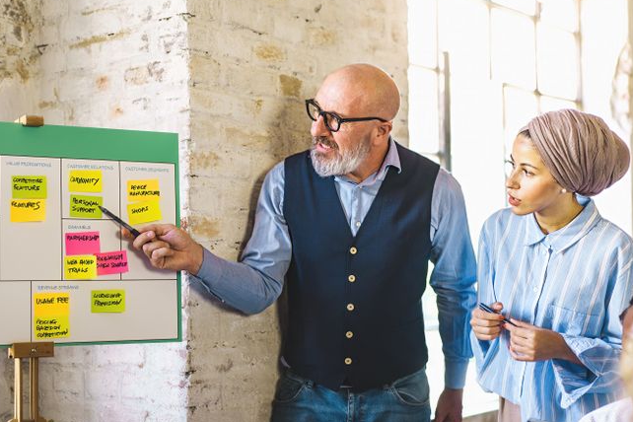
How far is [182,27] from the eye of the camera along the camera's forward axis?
2545 millimetres

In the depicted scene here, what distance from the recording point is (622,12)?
505 centimetres

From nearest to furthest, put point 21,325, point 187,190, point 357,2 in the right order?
point 21,325 < point 187,190 < point 357,2

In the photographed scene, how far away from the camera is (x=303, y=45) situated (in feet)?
9.55

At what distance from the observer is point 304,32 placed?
292 cm

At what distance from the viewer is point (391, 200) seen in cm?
270

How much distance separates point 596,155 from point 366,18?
1234 millimetres

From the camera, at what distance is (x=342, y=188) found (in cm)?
271

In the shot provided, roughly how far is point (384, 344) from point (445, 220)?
1.55 ft

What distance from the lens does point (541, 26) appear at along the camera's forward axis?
5.12 m

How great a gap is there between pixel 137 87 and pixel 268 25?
50 centimetres

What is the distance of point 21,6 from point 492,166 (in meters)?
2.81

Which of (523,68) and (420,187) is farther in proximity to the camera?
(523,68)

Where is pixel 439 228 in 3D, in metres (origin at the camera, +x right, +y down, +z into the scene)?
(0.42, 0.06, 2.77)

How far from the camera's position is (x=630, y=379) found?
795 millimetres

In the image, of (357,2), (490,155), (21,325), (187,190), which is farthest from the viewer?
(490,155)

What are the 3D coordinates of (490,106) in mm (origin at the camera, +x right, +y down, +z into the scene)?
(1011, -604, 4723)

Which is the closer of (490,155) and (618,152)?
(618,152)

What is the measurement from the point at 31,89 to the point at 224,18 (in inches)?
31.6

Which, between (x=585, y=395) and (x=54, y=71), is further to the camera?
(x=54, y=71)

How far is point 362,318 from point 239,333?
408mm

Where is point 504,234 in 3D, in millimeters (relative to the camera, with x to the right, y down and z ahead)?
(585, 72, 2533)

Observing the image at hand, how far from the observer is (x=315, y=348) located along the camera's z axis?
264 centimetres
